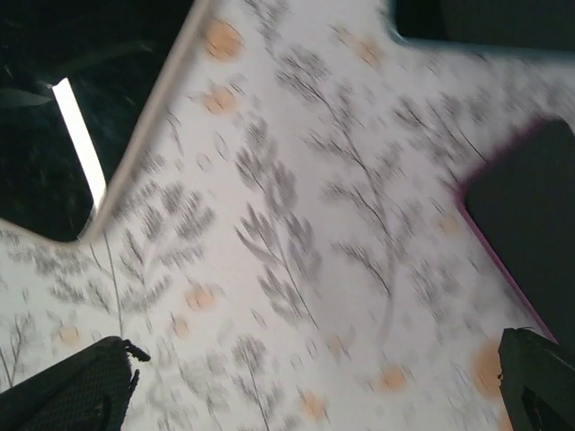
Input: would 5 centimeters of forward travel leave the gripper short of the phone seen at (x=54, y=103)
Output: Yes
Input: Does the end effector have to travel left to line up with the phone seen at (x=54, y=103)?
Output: Yes
